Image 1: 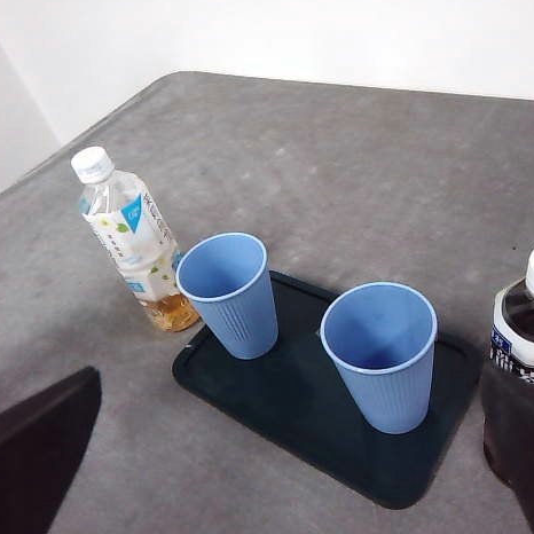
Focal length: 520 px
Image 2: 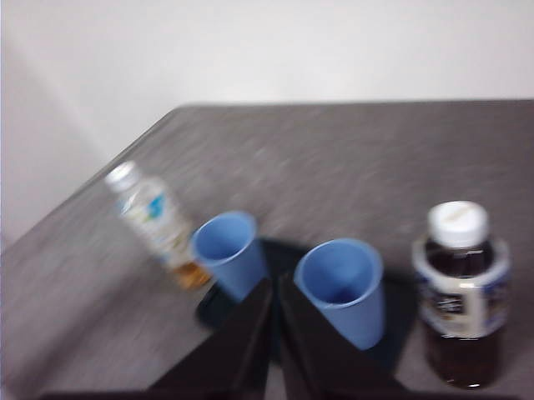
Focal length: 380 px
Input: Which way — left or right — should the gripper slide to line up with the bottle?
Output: Right
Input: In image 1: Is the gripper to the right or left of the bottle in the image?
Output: Right
